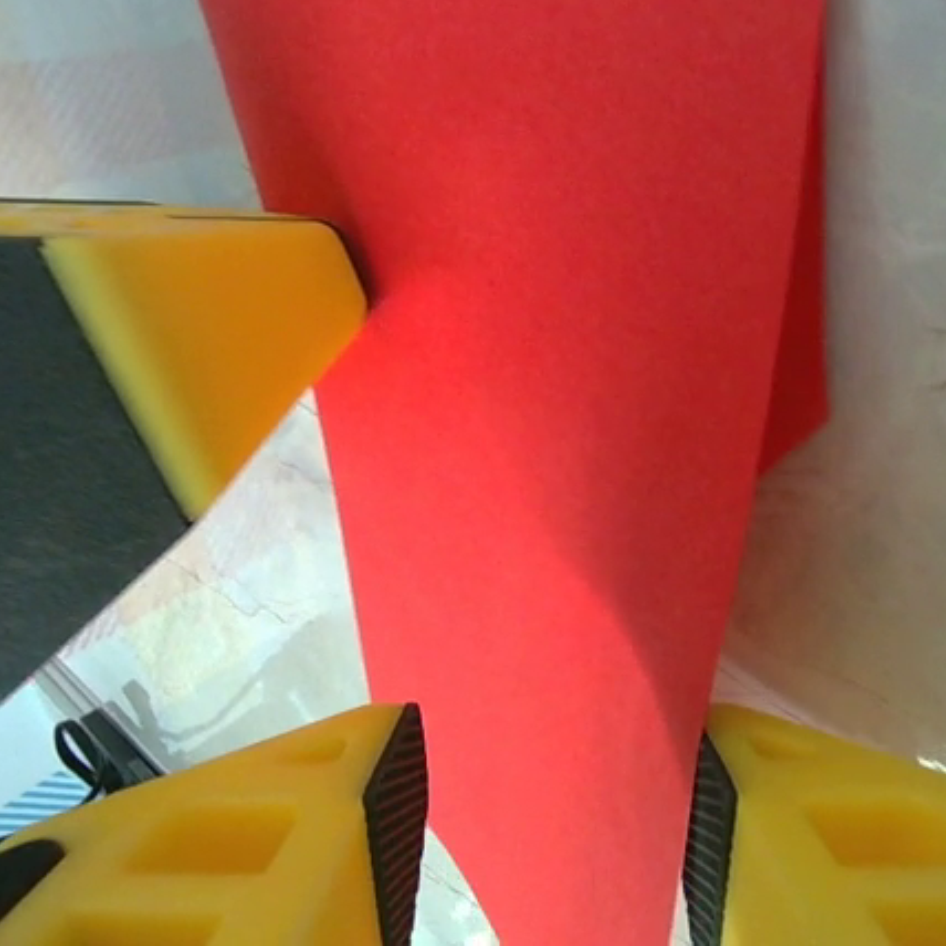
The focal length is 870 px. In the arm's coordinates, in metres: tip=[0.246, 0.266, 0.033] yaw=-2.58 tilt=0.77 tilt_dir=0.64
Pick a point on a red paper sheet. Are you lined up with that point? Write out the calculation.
Red paper sheet: pixel (540, 89)
Going straight down, the gripper lands at: (671, 639)
Offset right in the picture ≈ -0.021 m
Offset up in the picture ≈ 0.062 m
Picture right, in the arm's axes = (cos(yaw), sin(yaw)) = (cos(-2.58), sin(-2.58)) = (-0.846, -0.533)
Picture up, in the arm's axes = (-sin(yaw), cos(yaw)) = (0.533, -0.846)
Move = offset right × picture right + offset up × picture up = -0.021 × (-0.846, -0.533) + 0.062 × (0.533, -0.846) = (0.051, -0.041) m
New position = tip + move = (0.246, 0.266) + (0.051, -0.041) = (0.297, 0.225) m
Distance to move = √(0.051² + (-0.041)²) = 0.065 m
Lined up (within 0.02 m)? 0.065 ≥ 0.02, so no
